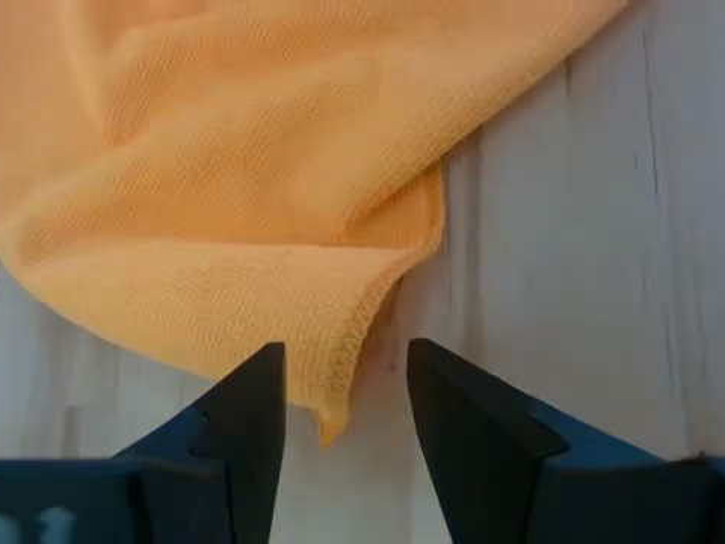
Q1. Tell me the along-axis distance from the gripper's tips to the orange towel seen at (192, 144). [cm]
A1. Around 7.9 centimetres

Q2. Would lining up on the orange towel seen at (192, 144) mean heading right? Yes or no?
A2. No

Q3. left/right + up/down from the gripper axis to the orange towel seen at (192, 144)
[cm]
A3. Left 4.8 centimetres; up 4.1 centimetres

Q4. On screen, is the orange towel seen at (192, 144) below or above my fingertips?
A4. Above

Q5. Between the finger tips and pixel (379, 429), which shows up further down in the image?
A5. Pixel (379, 429)

